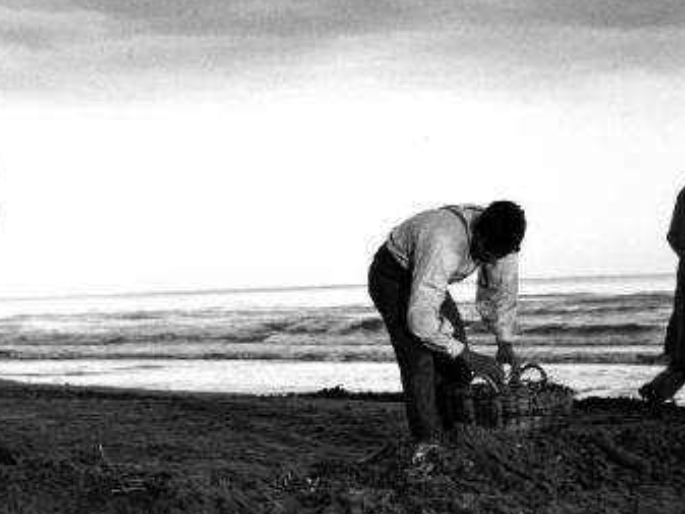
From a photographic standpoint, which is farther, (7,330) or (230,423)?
(7,330)

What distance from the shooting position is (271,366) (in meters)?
17.1

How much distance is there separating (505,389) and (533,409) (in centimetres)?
22

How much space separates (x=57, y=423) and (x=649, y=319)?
739 inches

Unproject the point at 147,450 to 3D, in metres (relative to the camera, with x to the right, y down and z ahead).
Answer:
(-1.16, 1.15, 7.23)

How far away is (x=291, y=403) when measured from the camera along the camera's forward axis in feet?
33.2

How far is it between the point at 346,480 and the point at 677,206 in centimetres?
363

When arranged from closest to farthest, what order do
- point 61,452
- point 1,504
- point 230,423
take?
point 1,504 → point 61,452 → point 230,423

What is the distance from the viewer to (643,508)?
16.2 ft

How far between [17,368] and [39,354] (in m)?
4.05

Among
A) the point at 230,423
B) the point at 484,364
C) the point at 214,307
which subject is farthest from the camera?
the point at 214,307

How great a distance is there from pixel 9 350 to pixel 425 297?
64.8ft

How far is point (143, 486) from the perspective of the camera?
4.77m

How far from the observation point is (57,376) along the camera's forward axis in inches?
643

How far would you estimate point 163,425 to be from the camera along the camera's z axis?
8618 mm

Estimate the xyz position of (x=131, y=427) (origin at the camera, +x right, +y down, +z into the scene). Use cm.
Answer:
(-148, 119, 847)

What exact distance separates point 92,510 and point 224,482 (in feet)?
2.07

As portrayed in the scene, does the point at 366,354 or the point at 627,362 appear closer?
the point at 627,362

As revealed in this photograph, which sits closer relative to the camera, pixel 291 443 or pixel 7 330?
pixel 291 443

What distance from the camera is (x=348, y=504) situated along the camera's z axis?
4797 mm

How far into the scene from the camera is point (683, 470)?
226 inches

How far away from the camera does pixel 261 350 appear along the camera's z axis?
21.4 m

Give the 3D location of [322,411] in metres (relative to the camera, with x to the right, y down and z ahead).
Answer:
(-0.16, 1.19, 9.33)
